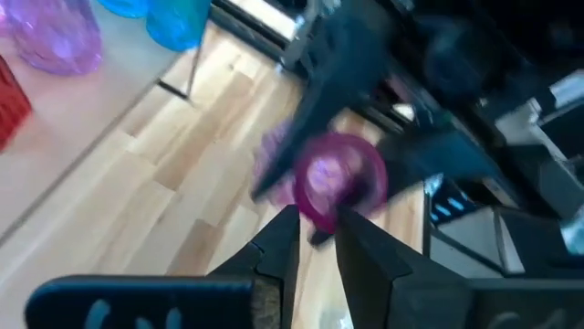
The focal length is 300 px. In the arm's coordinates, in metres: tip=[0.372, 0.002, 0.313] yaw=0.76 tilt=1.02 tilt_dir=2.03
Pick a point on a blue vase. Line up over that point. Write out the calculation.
Blue vase: pixel (177, 16)
Spot straight below the gripper: (315, 222)
Error right in the picture ≈ -0.096 m
Error up in the picture ≈ 0.278 m
Picture right, in the arm's axes = (cos(yaw), sin(yaw)) = (cos(0.76), sin(0.76)) = (0.725, 0.689)
Picture up, in the arm's axes = (-sin(yaw), cos(yaw)) = (-0.689, 0.725)
Move = error right · picture right + error up · picture up = -0.096 · (0.725, 0.689) + 0.278 · (-0.689, 0.725) = (-0.261, 0.135) m
Target = tip + move = (0.372, 0.002) + (-0.261, 0.135) = (0.111, 0.137) m
Distance to move = √((-0.261)² + 0.135²) = 0.294 m
Lined up before moving (within 0.02 m)? 0.294 ≥ 0.02, so no
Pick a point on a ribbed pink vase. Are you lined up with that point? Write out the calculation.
Ribbed pink vase: pixel (53, 24)
Spot straight below the gripper: (315, 222)
Error right in the picture ≈ -0.179 m
Error up in the picture ≈ 0.192 m
Picture right, in the arm's axes = (cos(yaw), sin(yaw)) = (cos(0.76), sin(0.76)) = (0.725, 0.689)
Picture up, in the arm's axes = (-sin(yaw), cos(yaw)) = (-0.689, 0.725)
Move = error right · picture right + error up · picture up = -0.179 · (0.725, 0.689) + 0.192 · (-0.689, 0.725) = (-0.262, 0.016) m
Target = tip + move = (0.372, 0.002) + (-0.262, 0.016) = (0.110, 0.018) m
Distance to move = √((-0.262)² + 0.016²) = 0.262 m
Lined up (within 0.02 m)? 0.262 ≥ 0.02, so no
